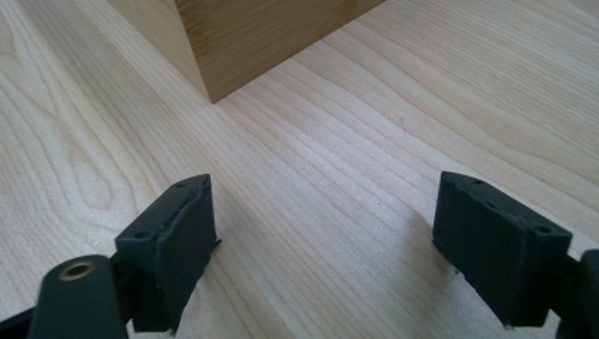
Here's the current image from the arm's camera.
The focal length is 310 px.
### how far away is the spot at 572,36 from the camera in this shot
15.2 centimeters

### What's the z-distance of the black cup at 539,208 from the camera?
not in view

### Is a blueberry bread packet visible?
nope

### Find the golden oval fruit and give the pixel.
not in this picture

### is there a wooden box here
yep

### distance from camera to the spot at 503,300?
6.5 centimeters

